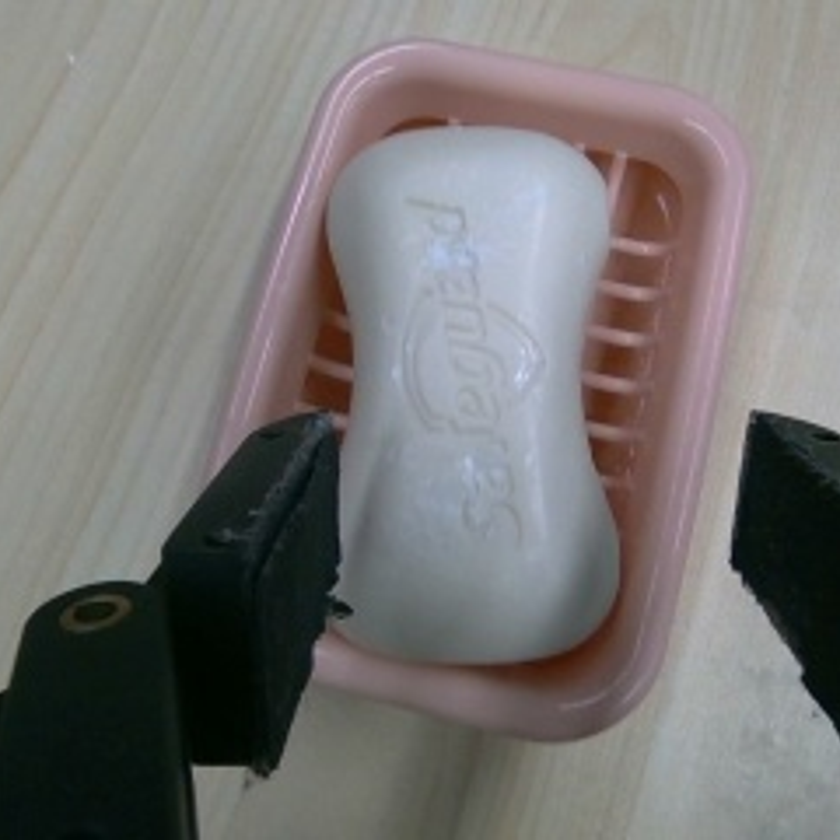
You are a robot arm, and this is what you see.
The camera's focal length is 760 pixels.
### Teleop here, how wide is the white soap bar so I can set the jaws?
About 37 millimetres, judging by the image.

### How long is the white soap bar from one end to the other?
around 89 millimetres

### Between the white soap bar and the pink soap dish, which is further from where the shot was taken?
The pink soap dish is farther.

### how far between the pink soap dish located at x=701, y=264 and the white soap bar located at x=477, y=397
Best guess: 52 millimetres.

